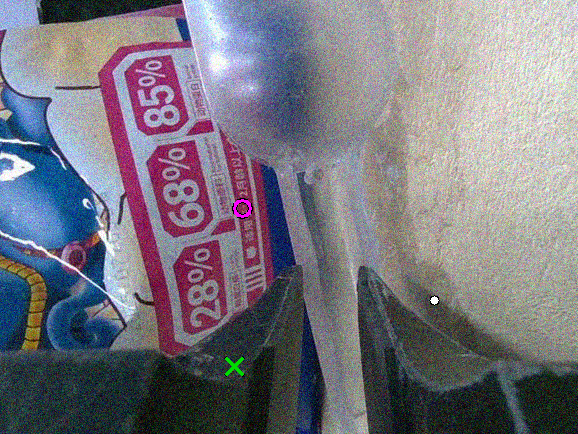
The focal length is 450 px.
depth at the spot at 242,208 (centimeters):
21.1
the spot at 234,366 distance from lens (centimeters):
7.1
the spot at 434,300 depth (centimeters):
13.2
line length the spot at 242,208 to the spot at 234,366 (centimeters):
14.3
